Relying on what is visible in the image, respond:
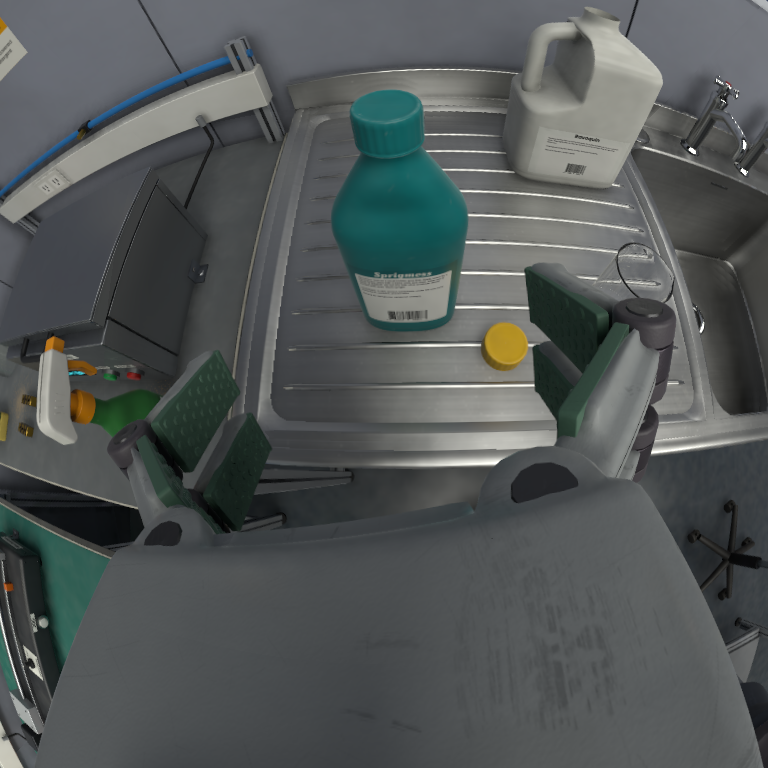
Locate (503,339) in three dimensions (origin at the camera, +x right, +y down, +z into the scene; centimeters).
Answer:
(12.1, -4.5, 34.5)

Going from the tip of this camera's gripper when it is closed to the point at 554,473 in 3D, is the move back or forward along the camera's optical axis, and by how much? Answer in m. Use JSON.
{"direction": "back", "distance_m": 0.091}

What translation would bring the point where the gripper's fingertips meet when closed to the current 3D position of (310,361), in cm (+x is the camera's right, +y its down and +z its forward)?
(-8.0, -1.9, 25.8)

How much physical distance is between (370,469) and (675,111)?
1335mm

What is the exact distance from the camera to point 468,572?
0.03 meters

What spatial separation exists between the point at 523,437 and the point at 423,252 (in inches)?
8.26

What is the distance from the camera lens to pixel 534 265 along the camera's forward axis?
0.10m

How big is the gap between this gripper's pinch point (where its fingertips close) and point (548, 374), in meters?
0.06

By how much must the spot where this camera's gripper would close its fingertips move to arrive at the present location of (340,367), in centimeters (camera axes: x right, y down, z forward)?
(-4.6, -1.2, 25.2)

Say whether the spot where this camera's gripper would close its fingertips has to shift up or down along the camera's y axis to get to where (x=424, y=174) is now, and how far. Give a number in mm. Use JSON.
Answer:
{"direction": "up", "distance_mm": 116}

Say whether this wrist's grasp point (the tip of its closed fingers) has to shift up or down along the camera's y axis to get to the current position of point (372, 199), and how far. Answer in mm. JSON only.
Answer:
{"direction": "up", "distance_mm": 105}

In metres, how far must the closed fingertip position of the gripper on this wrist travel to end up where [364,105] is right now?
0.14

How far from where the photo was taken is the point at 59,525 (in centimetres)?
77.1

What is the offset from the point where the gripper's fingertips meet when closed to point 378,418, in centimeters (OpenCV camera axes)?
(-0.5, 4.1, 23.5)

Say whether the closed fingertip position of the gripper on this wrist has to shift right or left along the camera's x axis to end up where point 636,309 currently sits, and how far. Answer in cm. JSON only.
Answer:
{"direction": "right", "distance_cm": 5.7}

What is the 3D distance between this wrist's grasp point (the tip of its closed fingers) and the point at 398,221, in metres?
0.13

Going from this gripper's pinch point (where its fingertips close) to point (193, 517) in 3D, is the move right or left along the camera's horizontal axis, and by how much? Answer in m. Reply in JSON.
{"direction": "left", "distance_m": 0.029}

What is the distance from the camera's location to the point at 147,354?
388mm

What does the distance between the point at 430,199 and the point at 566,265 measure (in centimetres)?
27.4

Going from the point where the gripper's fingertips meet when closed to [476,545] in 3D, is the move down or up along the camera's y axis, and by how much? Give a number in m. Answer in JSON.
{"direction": "down", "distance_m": 0.022}
